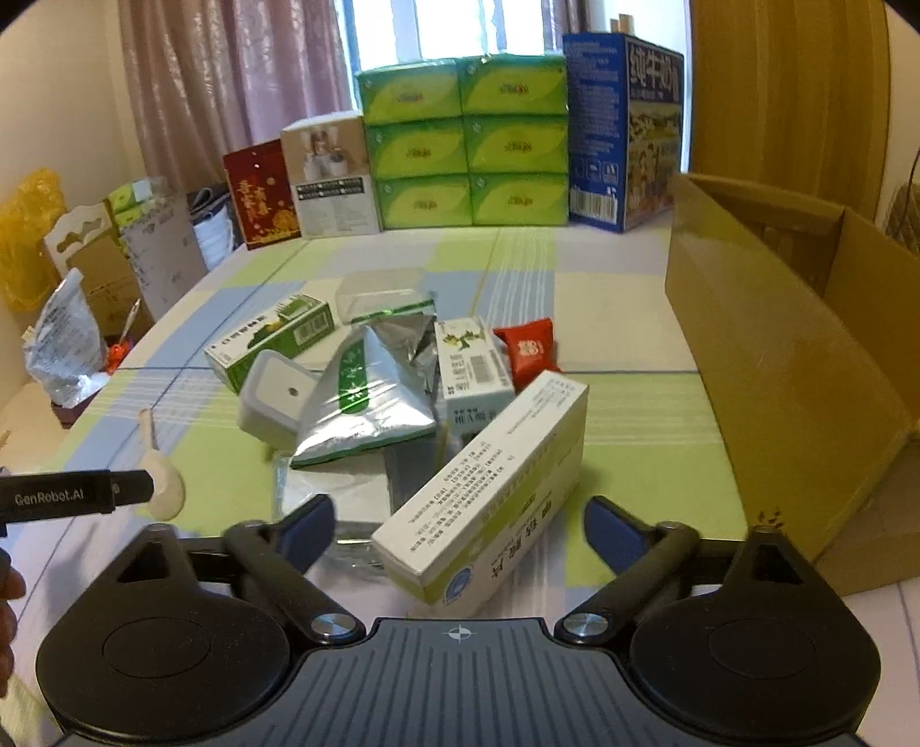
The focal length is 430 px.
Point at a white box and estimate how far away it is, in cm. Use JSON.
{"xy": [474, 377], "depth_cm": 25.1}
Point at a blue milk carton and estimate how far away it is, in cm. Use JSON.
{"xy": [624, 81], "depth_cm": 38.6}
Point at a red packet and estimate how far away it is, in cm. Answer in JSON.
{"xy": [532, 346], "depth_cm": 31.1}
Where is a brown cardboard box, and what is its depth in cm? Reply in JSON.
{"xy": [797, 307], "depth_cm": 15.1}
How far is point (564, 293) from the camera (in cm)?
41.0
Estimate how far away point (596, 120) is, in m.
0.444
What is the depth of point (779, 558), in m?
0.066
